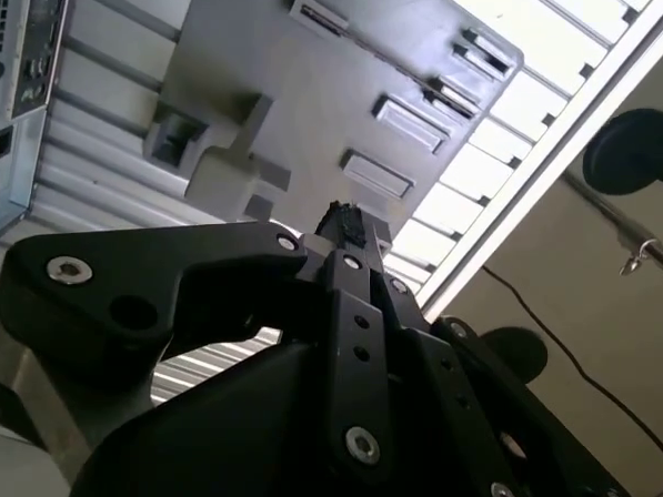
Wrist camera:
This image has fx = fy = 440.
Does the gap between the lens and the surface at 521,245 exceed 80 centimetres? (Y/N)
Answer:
Y
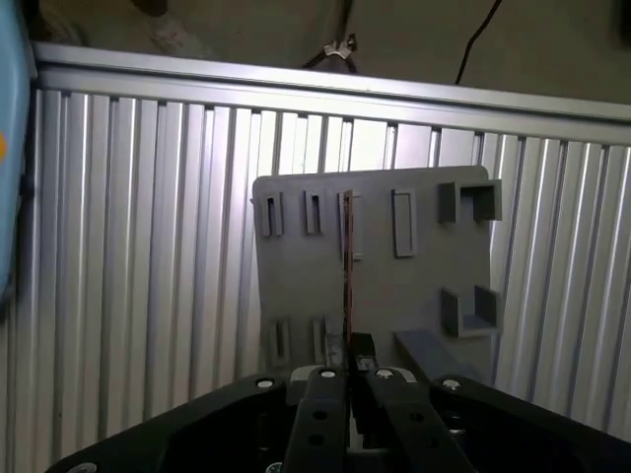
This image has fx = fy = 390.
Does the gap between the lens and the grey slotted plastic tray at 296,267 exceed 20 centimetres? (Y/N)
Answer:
Y
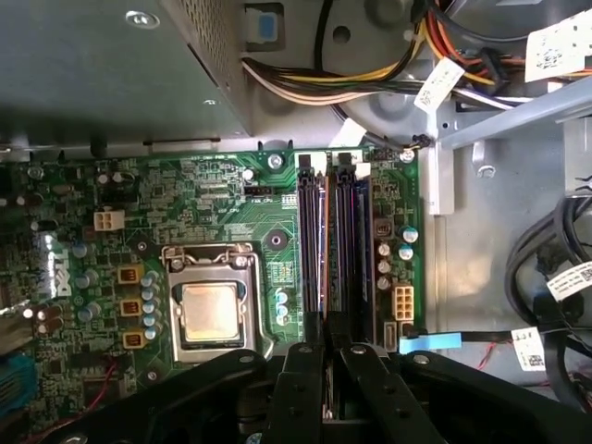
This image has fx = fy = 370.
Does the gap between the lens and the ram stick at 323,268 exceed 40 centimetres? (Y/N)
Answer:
N
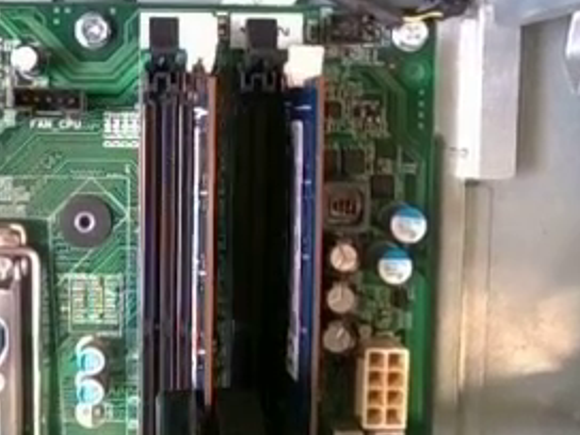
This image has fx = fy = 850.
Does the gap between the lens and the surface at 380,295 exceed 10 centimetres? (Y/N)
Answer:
Y
